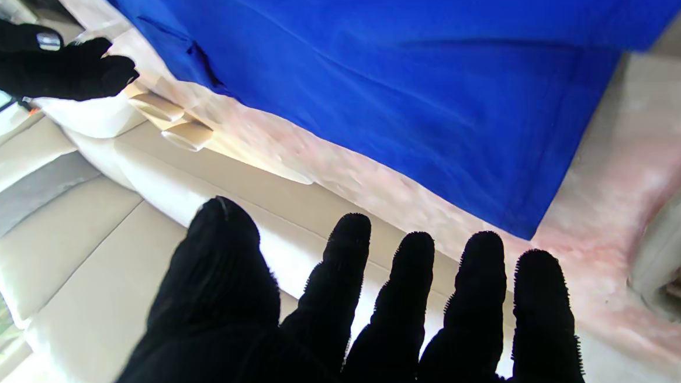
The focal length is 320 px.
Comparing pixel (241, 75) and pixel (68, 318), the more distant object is pixel (68, 318).
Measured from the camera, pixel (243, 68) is 33 cm away.
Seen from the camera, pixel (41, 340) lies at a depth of 40 cm.
